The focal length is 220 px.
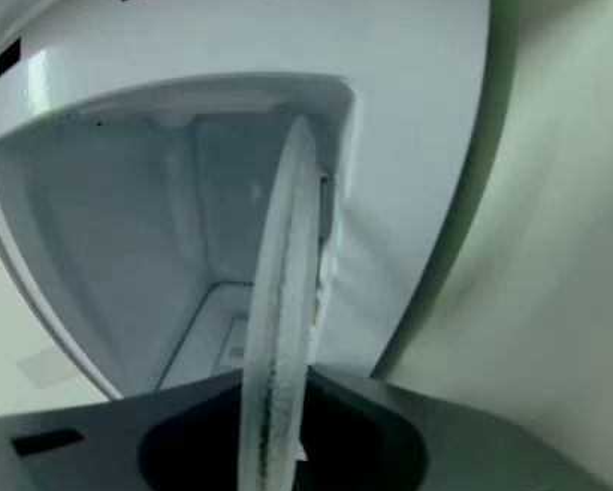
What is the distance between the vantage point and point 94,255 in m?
0.133

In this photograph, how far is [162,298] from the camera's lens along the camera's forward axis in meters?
0.225

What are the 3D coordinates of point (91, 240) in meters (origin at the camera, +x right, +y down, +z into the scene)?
(-0.164, -0.006, 0.130)

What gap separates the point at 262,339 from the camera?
67 millimetres

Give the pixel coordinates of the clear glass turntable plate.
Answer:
(281, 310)

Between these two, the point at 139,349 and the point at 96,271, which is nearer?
the point at 96,271

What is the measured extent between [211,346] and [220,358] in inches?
0.91

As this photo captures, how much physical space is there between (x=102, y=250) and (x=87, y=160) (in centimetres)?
7.1

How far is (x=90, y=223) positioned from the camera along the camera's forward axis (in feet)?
0.418

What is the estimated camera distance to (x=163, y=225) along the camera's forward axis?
0.223 meters

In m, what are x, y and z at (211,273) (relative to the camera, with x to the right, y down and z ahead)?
(-0.162, 0.047, 0.363)

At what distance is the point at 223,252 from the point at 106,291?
216 mm

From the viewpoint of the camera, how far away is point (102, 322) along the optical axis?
0.138 m

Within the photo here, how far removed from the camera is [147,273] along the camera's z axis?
7.79 inches

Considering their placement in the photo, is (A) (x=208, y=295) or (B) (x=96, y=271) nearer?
(B) (x=96, y=271)

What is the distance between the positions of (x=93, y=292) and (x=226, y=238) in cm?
22.2

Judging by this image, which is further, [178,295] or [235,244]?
[235,244]

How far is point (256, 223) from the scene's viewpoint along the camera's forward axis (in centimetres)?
33.5
